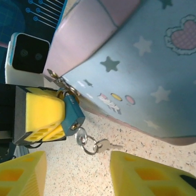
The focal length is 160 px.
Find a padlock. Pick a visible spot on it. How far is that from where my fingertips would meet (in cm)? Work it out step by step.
Where the fingertips would meet: pixel (77, 159), depth ≈ 9.3 cm
Padlock: pixel (74, 111), depth ≈ 12.3 cm
Ahead = object depth - fingertip depth = 12.3 - 9.3 = 3.0 cm
Right of the fingertips ≈ -0.2 cm
Down from the fingertips ≈ -2.5 cm
Distance = sqrt(ahead^2 + right^2 + down^2) = sqrt(3.0^2 + (-0.2)^2 + (-2.5)^2) = 3.9 cm
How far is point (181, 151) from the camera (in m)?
0.150
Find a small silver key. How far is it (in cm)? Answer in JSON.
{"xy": [80, 137], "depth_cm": 12.3}
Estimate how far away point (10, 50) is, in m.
0.183
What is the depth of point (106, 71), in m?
0.067
